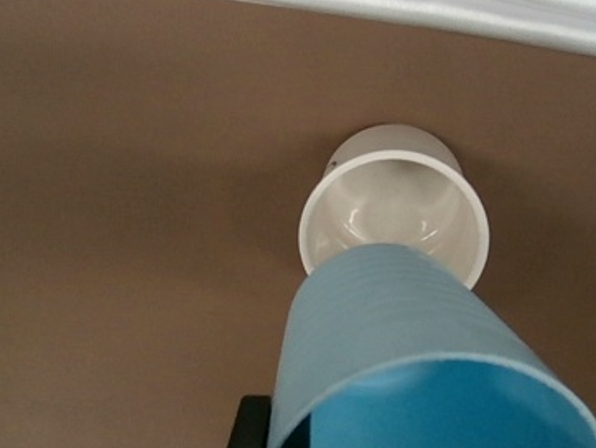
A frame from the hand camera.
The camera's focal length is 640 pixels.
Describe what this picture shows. A blue cup is in the foreground beside a black gripper part, partly overlapping the view of a white cup on a brown surface, with a shiny white strip along the top.
So is the white mug seen at x=394, y=210 further from the camera than 0.5 metres, would you say? Return a boolean. False
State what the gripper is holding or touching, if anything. The gripper appears to be holding a blue cup.
How far does the point at x=130, y=45 sit from the white mug seen at x=394, y=210? (Unit: m) Roughly 0.189 metres.
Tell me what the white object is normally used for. It is normally used for holding drinks.
